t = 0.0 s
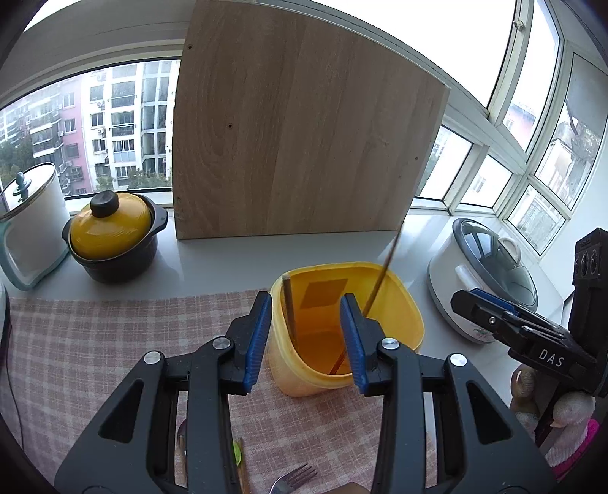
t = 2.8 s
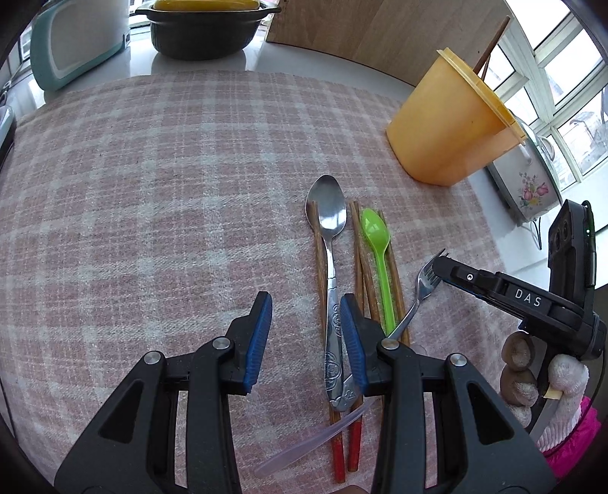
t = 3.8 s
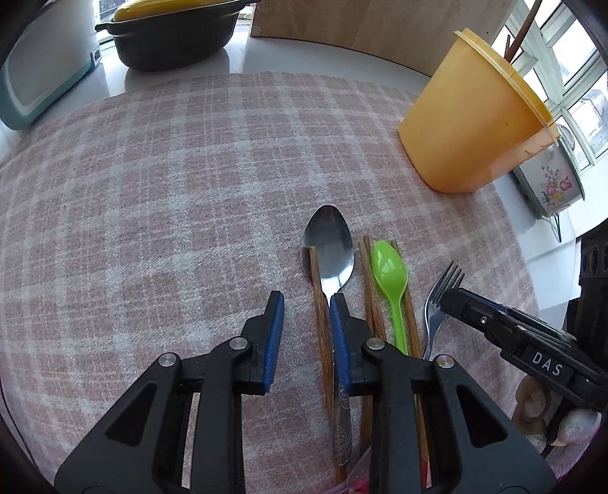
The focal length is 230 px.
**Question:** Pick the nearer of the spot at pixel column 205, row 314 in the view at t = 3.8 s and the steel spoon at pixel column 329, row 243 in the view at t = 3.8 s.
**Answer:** spot at pixel column 205, row 314 in the view at t = 3.8 s

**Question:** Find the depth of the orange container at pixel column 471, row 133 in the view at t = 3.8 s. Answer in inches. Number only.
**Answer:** 5.3

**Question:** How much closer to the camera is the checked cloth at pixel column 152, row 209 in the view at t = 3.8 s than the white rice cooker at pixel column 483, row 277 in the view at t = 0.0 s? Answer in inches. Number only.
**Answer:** 7.0

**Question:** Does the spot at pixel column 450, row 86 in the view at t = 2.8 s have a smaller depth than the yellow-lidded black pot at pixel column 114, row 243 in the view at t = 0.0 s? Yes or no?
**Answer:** yes

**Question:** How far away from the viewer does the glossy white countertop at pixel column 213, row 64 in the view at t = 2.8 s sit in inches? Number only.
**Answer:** 8.5

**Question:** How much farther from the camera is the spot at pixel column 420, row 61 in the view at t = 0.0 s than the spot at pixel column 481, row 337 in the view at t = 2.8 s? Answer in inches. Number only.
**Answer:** 7.7

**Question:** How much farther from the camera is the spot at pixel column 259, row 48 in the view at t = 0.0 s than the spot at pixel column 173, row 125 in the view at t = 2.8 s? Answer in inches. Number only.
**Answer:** 3.4

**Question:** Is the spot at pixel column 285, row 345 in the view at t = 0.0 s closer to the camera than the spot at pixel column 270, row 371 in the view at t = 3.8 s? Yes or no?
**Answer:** no

